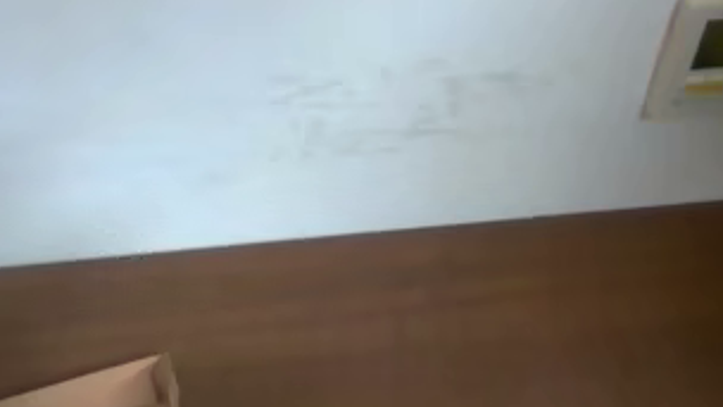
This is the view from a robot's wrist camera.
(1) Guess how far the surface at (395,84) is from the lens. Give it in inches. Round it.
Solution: Roughly 28 in
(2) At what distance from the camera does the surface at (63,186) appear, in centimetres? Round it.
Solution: Roughly 75 cm
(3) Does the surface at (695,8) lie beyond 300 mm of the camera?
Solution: Yep
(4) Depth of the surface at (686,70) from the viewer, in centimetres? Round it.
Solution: Roughly 72 cm
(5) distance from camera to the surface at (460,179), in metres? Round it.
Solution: Roughly 0.80 m
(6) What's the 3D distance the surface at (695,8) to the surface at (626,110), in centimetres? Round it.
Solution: Roughly 12 cm
